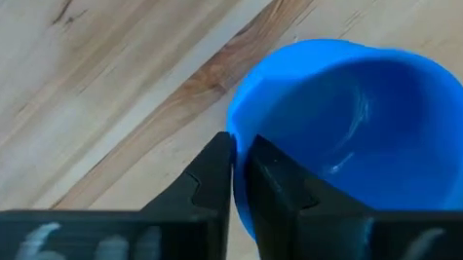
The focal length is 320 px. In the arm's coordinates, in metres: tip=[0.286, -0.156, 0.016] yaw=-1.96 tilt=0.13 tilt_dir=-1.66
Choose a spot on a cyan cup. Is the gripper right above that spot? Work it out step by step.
Cyan cup: pixel (361, 108)
Spot straight below the gripper: (226, 115)
Gap right in the image: about 0.052 m
Gap up in the image: about 0.006 m
Image right, in the arm's axes = (cos(yaw), sin(yaw)) = (cos(-1.96), sin(-1.96)) = (-0.379, -0.925)
Image up, in the arm's axes = (-sin(yaw), cos(yaw)) = (0.925, -0.379)
Move = gap right * image right + gap up * image up = 0.052 * (-0.379, -0.925) + 0.006 * (0.925, -0.379) = (-0.014, -0.050) m
Goal = tip + move = (0.286, -0.156) + (-0.014, -0.050) = (0.272, -0.206) m
Distance to move = sqrt((-0.014)^2 + (-0.050)^2) = 0.052 m
Lined up (within 0.02 m)? 0.052 >= 0.02, so no
